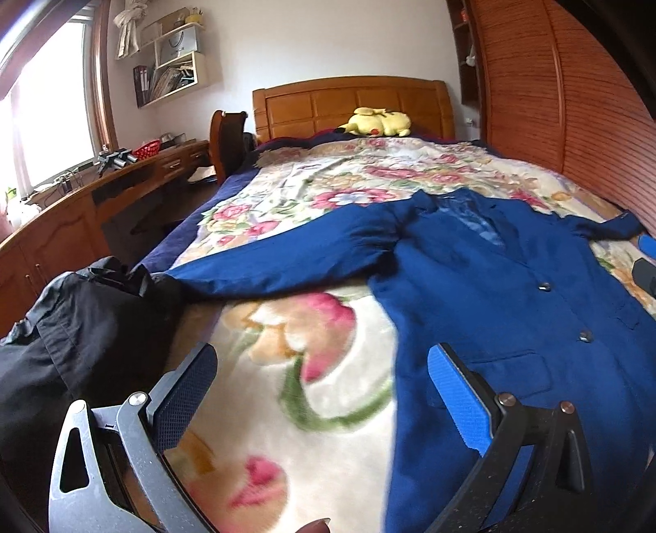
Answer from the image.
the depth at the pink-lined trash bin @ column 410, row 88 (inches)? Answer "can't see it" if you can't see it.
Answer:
can't see it
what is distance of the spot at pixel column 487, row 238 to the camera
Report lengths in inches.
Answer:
13.8 inches
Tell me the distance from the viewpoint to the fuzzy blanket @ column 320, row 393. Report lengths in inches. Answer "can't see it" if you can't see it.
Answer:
7.5 inches
